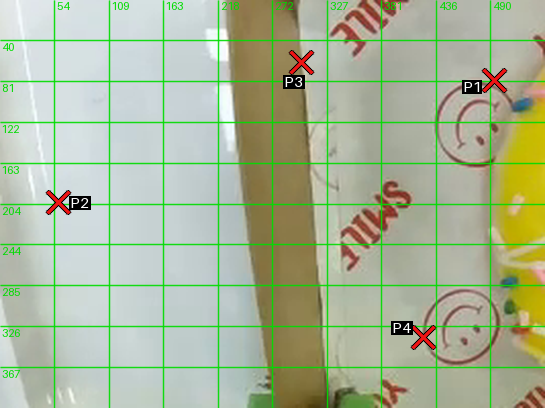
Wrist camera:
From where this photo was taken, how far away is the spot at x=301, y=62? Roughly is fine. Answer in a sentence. In this image, the depth of the spot at x=301, y=62 is roughly 147 mm.
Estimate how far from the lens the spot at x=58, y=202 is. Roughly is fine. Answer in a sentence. The range from the camera to the spot at x=58, y=202 is 156 mm.
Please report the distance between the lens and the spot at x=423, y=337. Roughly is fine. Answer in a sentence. Relative to the camera, the spot at x=423, y=337 sits at a depth of 162 mm.
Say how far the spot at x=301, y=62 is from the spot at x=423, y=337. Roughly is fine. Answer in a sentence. Going straight from the spot at x=301, y=62 to the spot at x=423, y=337 covers 66 mm.
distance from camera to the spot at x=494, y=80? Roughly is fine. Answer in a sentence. In this image, the depth of the spot at x=494, y=80 is roughly 147 mm.
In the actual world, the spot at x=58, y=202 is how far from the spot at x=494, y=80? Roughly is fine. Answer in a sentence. The distance separating the spot at x=58, y=202 and the spot at x=494, y=80 is roughly 96 mm.
